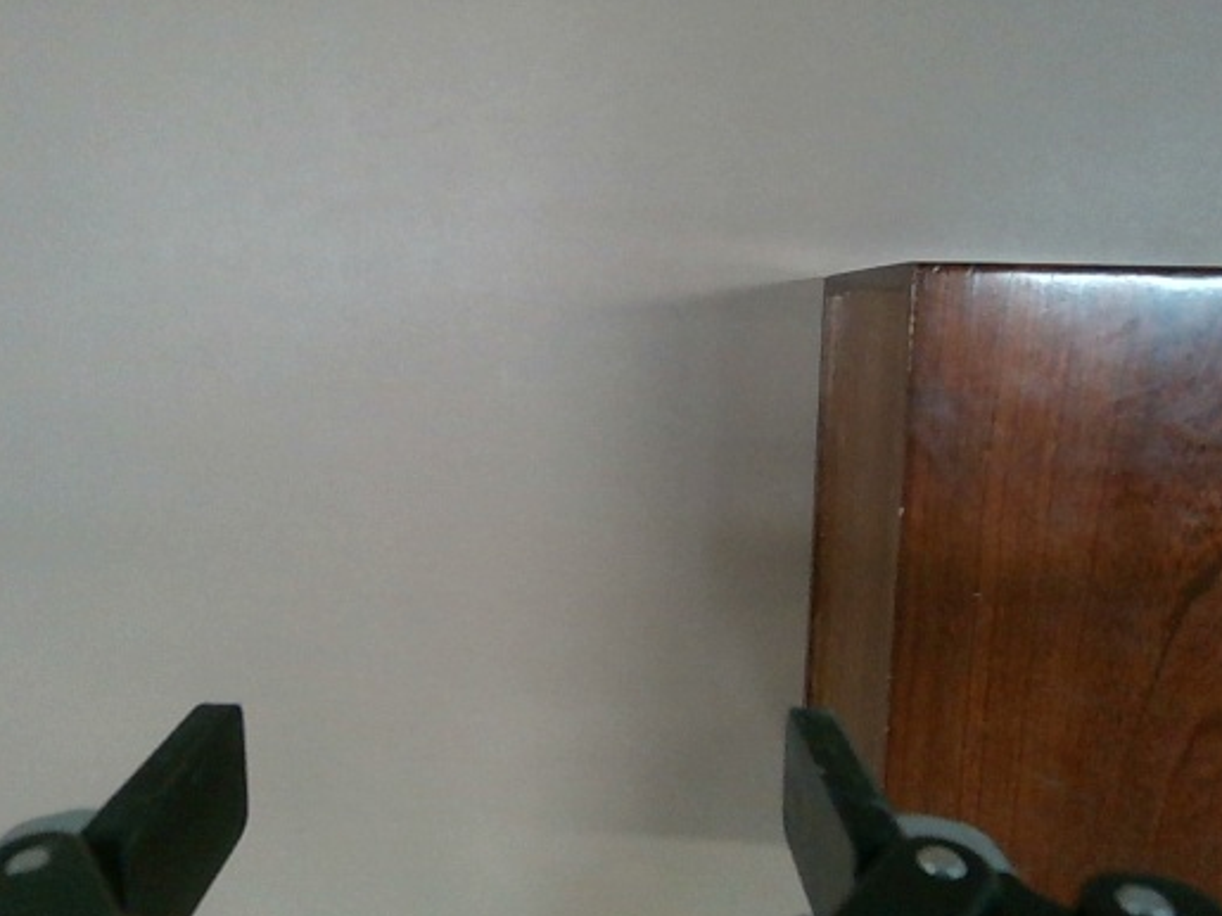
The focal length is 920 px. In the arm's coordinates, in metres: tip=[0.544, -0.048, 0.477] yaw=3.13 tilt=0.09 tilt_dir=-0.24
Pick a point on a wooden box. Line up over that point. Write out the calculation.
Wooden box: pixel (1068, 554)
Where the gripper would land: (618, 450)
Gap right in the image ≈ 0.213 m
Gap up in the image ≈ -0.025 m
Image right, in the arm's axes = (cos(yaw), sin(yaw)) = (cos(3.13), sin(3.13)) = (-1.000, 0.012)
Image up, in the arm's axes = (-sin(yaw), cos(yaw)) = (-0.012, -1.000)
Move = gap right × image right + gap up × image up = 0.213 × (-1.000, 0.012) + (-0.025) × (-0.012, -1.000) = (-0.213, 0.028) m
Goal = tip + move = (0.544, -0.048) + (-0.213, 0.028) = (0.331, -0.020) m
Distance to move = √((-0.213)² + 0.028²) = 0.215 m
Lined up before moving (within 0.02 m)? 0.215 ≥ 0.02, so no
